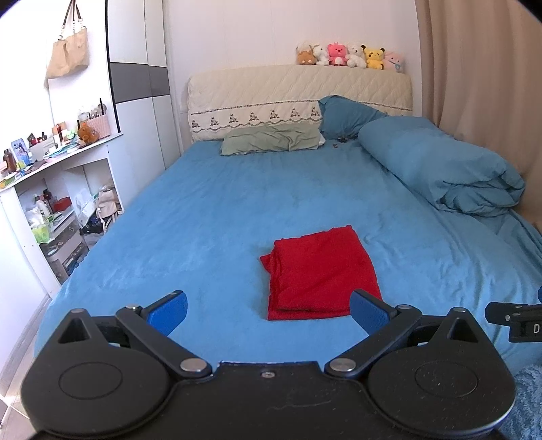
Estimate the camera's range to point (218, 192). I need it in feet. Approx. 3.3 feet.
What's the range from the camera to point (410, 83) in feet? Approx. 4.9 feet.
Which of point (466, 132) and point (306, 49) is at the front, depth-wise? Point (466, 132).
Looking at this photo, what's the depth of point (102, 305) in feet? Approx. 1.7 feet.
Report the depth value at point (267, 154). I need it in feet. Approx. 4.8 feet.
